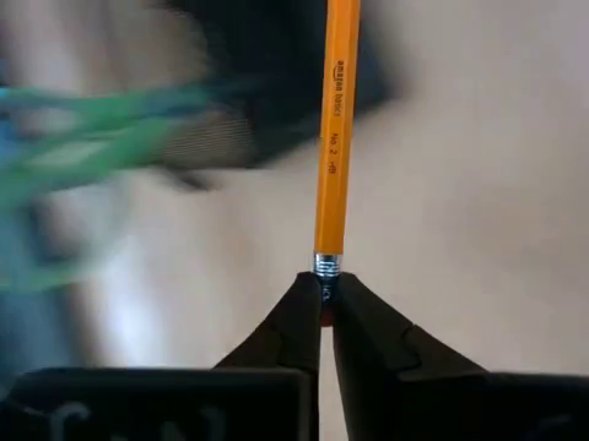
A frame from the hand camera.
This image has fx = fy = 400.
Give an estimate of the distance between the orange pencil near column 335, row 123 and pixel column 134, row 60. Use mm. A rough figure will do. Digits only.
293
What is the distance between the camera and the orange pencil near column 335, row 123 (mm)? A rough figure will do. Digits only.
92
how far away is pixel column 285, row 336 from the camera in this shot
Use mm. A rough figure will do. Digits only.
68
What's the camera depth reading for pixel column 423, row 114 (mm)? A rough figure will do. Digits only.
203
Distance of pixel column 265, row 333 from the lens (mm)? A rough figure will do. Digits only.
70
